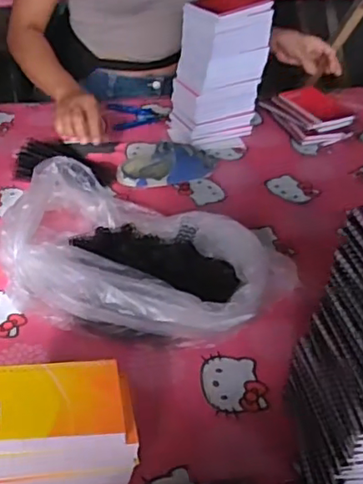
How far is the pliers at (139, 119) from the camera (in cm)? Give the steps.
Edges: (107, 108), (170, 110)
True span across the view ≈ 12.7 cm
Span in the image = √((170 - 107)² + (110 - 108)²) = 63 px
Focal length ≈ 590 px
Depth = focal length × true span / span in the image = 590 × 12.7 / 63 = 118.9 cm
